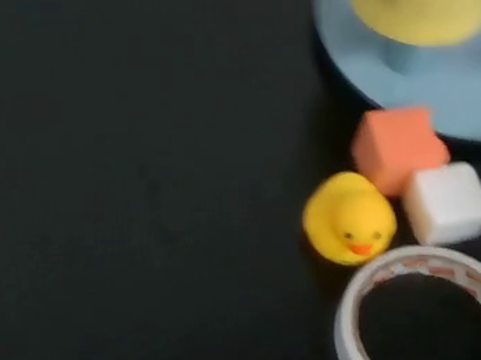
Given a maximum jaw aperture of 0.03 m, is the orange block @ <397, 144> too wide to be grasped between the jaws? Yes.
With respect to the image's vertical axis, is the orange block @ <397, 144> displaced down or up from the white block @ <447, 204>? up
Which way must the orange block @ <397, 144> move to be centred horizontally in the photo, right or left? left
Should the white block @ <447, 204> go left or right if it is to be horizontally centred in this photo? left
